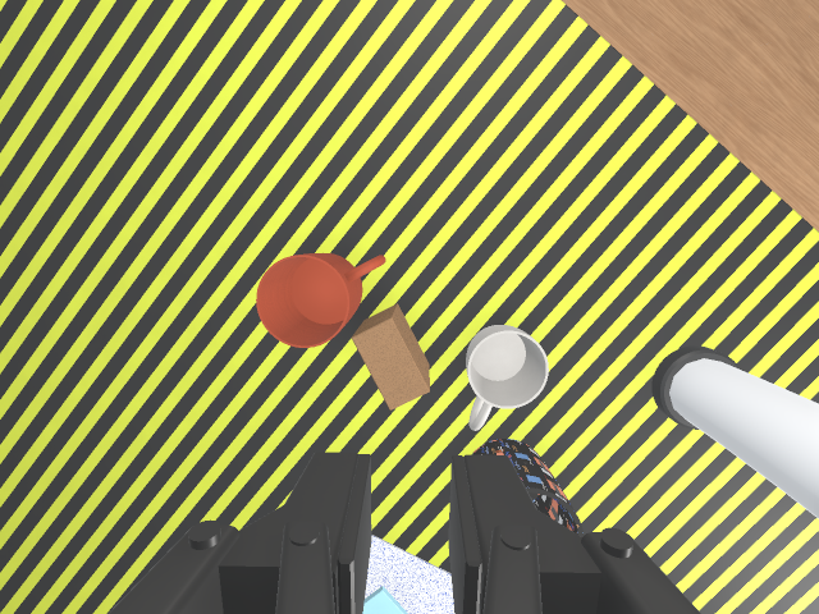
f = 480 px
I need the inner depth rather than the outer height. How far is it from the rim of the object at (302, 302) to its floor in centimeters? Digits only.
10
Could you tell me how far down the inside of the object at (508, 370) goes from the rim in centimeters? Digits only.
7
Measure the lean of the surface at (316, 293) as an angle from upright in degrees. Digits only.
90
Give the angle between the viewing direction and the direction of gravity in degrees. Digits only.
8
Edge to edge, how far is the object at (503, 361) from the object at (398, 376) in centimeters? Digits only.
4
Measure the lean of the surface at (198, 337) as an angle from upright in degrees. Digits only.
90
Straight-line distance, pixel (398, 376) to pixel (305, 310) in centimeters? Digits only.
15
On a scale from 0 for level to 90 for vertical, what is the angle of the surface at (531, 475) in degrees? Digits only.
88
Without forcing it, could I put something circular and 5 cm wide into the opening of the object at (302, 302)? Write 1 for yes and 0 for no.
1
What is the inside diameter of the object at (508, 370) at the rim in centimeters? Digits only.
7
